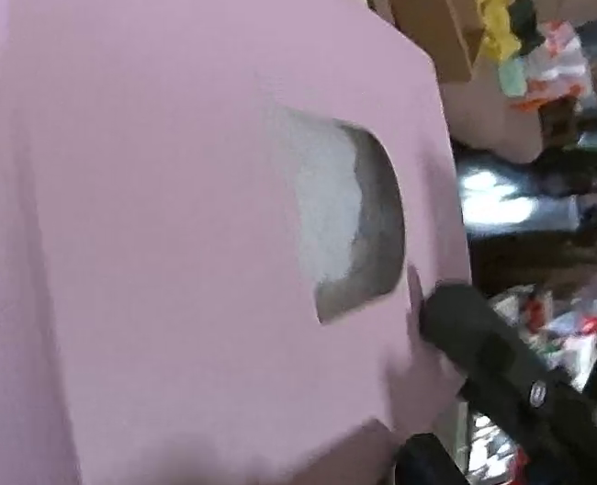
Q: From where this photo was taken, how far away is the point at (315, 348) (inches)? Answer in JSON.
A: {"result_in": 3.8}
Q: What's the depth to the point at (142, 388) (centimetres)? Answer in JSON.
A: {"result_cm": 6.4}
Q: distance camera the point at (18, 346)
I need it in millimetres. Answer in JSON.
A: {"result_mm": 56}
